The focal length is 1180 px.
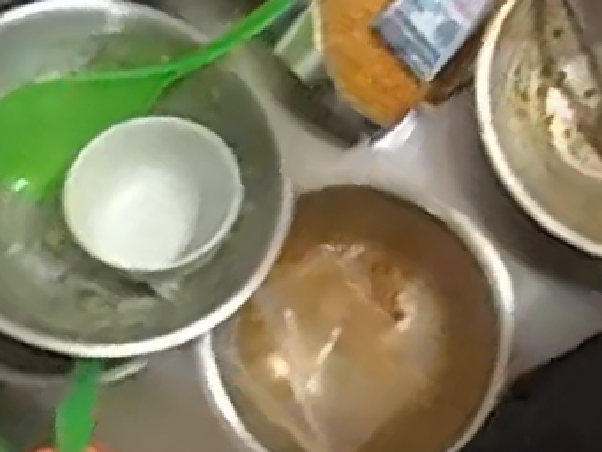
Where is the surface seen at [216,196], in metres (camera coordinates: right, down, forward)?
(-0.045, -0.016, 0.636)

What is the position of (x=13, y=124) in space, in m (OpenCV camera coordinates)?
(-0.157, -0.056, 0.645)

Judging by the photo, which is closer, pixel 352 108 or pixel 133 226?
pixel 133 226

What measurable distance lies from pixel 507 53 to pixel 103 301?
11.90 inches

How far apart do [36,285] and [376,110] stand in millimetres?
221

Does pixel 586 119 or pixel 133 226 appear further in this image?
pixel 586 119

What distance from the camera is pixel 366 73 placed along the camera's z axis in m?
0.690

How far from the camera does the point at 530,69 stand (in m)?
0.755

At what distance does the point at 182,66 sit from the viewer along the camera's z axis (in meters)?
0.642

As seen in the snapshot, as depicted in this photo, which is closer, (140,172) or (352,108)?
(140,172)

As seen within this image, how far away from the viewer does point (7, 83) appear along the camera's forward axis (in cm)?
63.9

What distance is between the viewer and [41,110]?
2.118 feet

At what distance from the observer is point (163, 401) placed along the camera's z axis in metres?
0.838

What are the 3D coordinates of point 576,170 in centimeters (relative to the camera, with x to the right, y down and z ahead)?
(17.3, -3.5, 74.3)

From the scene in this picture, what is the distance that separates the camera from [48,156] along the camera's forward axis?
652 mm

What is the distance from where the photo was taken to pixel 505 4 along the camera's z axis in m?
0.683

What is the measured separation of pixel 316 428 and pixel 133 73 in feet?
0.715

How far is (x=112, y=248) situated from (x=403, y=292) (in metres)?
0.193

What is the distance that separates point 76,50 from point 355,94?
0.165 meters

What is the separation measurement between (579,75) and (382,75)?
144 mm

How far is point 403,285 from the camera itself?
0.719 meters
